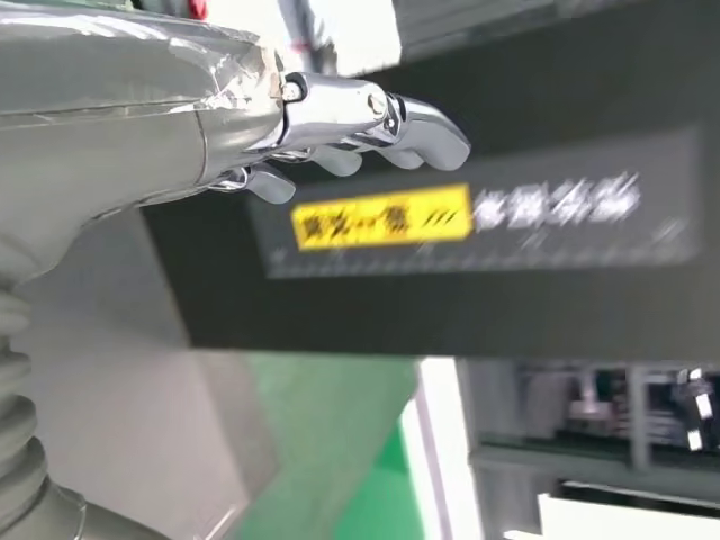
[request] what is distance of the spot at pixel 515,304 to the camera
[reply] roughly 0.225 meters
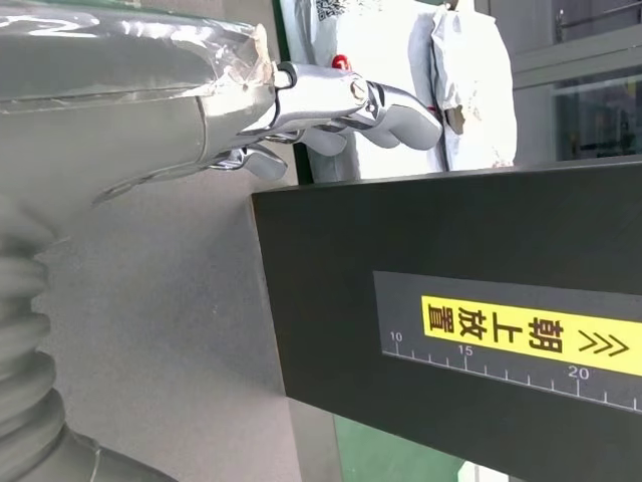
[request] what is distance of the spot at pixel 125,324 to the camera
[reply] roughly 0.222 meters
